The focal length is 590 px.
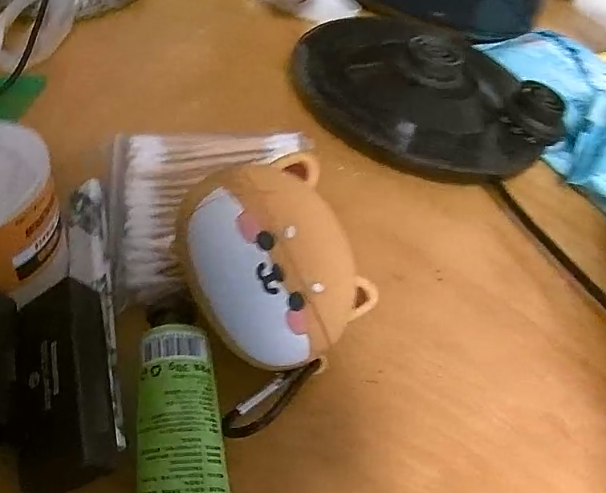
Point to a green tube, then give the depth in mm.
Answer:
[187, 486], 162 mm

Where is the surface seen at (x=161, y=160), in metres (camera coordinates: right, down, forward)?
(-0.056, -0.036, 0.243)

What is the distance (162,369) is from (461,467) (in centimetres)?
11.4

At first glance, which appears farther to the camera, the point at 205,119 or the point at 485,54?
the point at 485,54

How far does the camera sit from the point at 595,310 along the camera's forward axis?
27.3 cm

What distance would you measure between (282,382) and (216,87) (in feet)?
0.610

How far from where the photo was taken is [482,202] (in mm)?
302

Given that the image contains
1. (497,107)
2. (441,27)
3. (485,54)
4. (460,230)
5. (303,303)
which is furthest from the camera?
(441,27)

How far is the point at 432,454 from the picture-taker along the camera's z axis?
20.6 centimetres

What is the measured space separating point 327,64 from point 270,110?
0.148 feet

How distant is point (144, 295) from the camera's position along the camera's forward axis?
0.218m

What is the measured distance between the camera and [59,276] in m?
0.209

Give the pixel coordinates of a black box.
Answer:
(63, 388)

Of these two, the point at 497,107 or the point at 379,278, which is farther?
the point at 497,107

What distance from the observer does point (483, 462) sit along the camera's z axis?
0.208 meters

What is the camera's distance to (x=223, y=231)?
0.182 meters

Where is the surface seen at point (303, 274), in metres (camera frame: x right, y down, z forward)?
(0.000, 0.009, 0.187)

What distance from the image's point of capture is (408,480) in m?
0.198

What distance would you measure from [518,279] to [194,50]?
0.728 feet

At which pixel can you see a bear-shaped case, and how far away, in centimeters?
(272, 268), 18.4 centimeters
